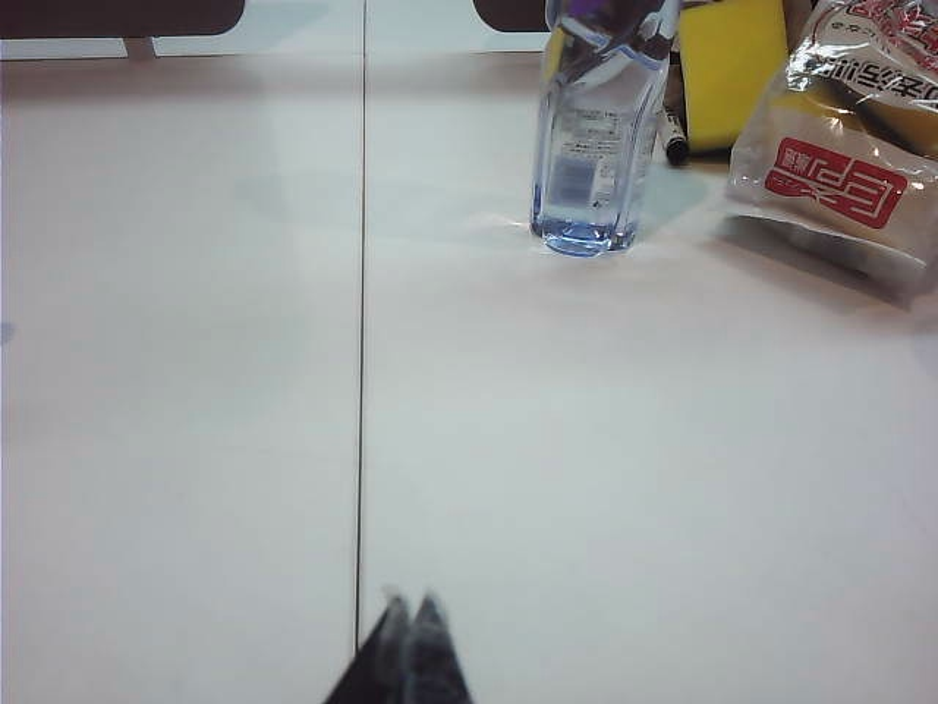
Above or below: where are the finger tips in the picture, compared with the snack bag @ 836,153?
Below
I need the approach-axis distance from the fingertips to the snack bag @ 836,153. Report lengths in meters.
About 0.264m
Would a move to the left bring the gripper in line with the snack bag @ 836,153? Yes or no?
No
